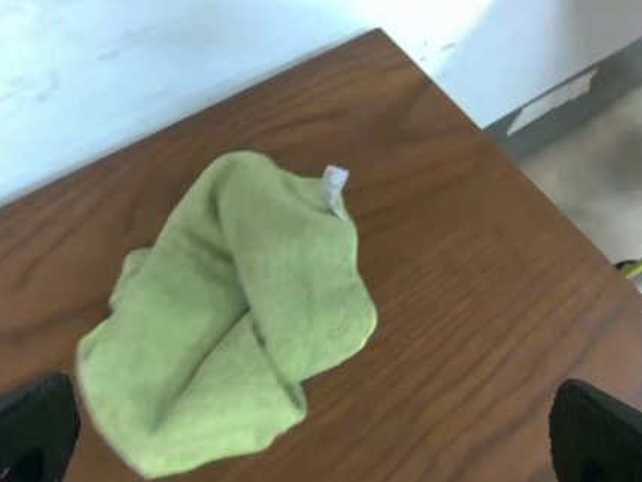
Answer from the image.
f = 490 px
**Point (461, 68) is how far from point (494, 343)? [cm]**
44.2 cm

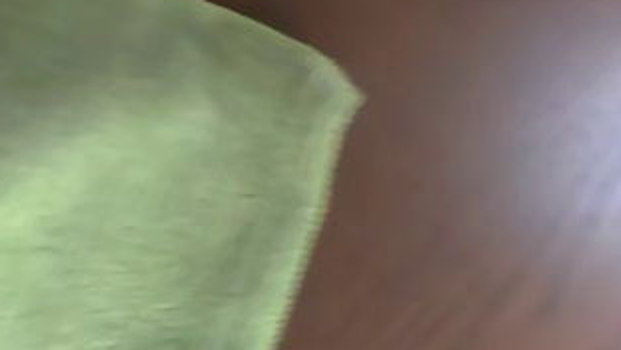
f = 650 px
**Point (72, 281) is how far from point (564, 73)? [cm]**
21.1 cm

